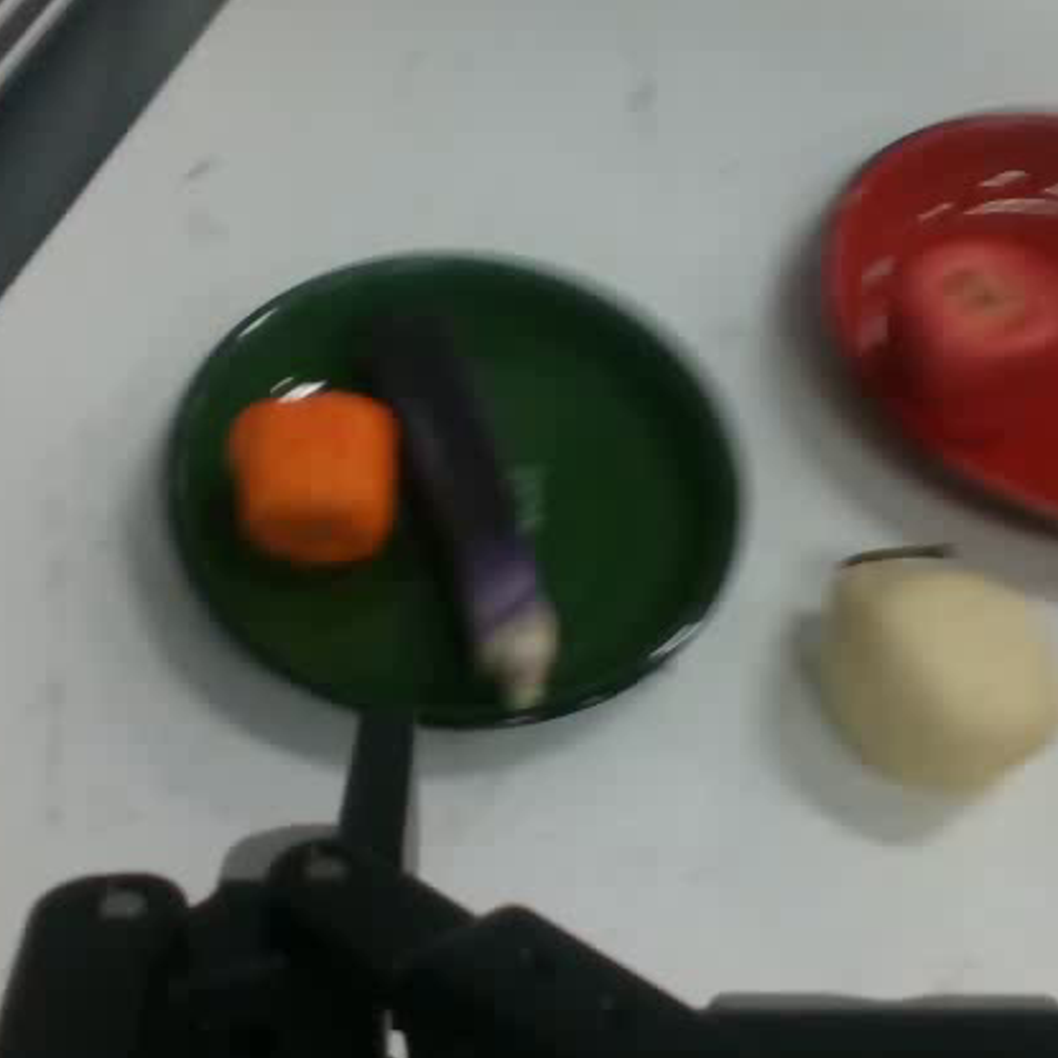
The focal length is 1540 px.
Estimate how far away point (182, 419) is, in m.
0.59
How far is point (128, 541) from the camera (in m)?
0.59
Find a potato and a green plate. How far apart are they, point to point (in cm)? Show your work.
Potato: pixel (942, 674), depth ≈ 51.7 cm
Green plate: pixel (636, 480), depth ≈ 60.9 cm
Offset in the image plane ≈ 11.3 cm
Depth offset = 60.9 - 51.7 = 9.2 cm
Distance = √(offset in the image plane² + depth offset²) = √(11.3² + 9.2²) = 14.6 cm
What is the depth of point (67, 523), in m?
0.59
